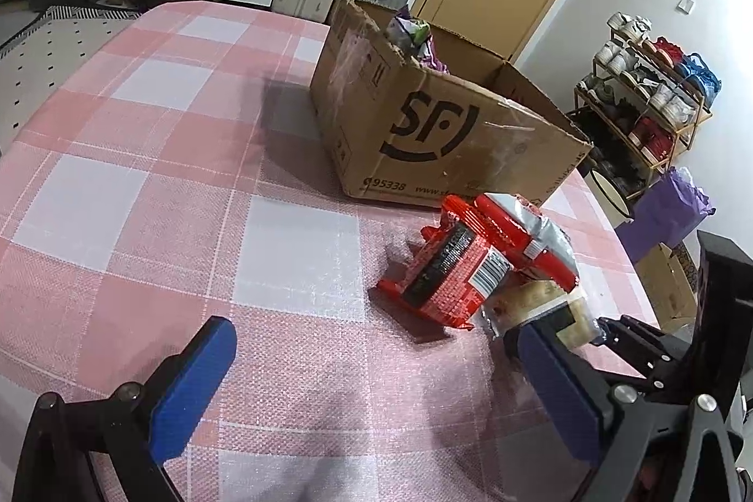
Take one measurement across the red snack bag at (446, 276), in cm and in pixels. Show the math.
Actual size: about 7.1 cm
Edges: (419, 314), (486, 221)
Apparent size = sqrt((486 - 419)^2 + (314 - 221)^2) = 115 px
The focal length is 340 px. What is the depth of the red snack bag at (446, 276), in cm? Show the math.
Depth = focal length * actual size / apparent size = 340 * 7.1 / 115 = 21.0 cm
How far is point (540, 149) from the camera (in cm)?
25.8
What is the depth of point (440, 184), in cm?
26.2
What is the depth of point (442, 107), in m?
0.21
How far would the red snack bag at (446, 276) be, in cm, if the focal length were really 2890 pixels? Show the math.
Depth = focal length * actual size / apparent size = 2890 * 7.1 / 115 = 178.4 cm
